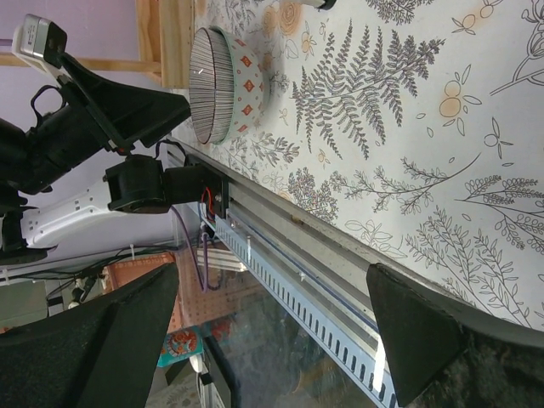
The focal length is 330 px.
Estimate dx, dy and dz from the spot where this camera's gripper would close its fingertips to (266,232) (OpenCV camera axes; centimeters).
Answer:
(-1.0, 1.2, 26.7)

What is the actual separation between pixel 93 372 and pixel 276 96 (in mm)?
328

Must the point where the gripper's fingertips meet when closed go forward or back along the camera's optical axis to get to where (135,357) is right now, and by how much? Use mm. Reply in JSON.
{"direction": "back", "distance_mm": 73}

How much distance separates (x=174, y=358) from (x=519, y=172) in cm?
17.6

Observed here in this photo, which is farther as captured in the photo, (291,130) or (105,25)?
(105,25)

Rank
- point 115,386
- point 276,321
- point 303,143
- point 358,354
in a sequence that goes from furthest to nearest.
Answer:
point 276,321, point 303,143, point 358,354, point 115,386

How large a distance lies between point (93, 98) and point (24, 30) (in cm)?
10.5

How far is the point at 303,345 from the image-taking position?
372 millimetres

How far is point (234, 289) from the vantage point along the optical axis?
1.795ft

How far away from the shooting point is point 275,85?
350 millimetres

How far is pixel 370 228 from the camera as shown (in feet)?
0.849

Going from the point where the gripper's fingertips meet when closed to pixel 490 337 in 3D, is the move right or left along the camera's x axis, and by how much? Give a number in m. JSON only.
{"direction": "right", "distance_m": 0.032}

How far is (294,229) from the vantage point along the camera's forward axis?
359mm

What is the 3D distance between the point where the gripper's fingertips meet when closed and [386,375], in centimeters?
7.2

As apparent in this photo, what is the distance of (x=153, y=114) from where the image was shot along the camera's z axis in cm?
34.5

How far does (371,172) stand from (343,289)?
0.112m

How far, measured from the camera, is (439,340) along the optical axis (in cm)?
6.1

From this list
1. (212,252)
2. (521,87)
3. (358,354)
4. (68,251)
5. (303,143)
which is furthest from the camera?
(68,251)

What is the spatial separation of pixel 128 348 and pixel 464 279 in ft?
0.624

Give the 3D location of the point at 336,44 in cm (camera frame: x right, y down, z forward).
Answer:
(4.8, -12.9, 26.2)

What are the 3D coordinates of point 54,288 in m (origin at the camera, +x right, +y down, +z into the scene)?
(-0.522, 0.191, 0.780)

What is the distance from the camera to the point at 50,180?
365 millimetres

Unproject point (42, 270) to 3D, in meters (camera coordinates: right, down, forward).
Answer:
(-0.538, 0.145, 0.762)

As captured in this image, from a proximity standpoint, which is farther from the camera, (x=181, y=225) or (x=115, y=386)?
(x=181, y=225)

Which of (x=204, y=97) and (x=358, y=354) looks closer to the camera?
(x=358, y=354)

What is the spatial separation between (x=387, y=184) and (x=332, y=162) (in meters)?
0.062

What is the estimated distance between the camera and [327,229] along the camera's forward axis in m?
0.305
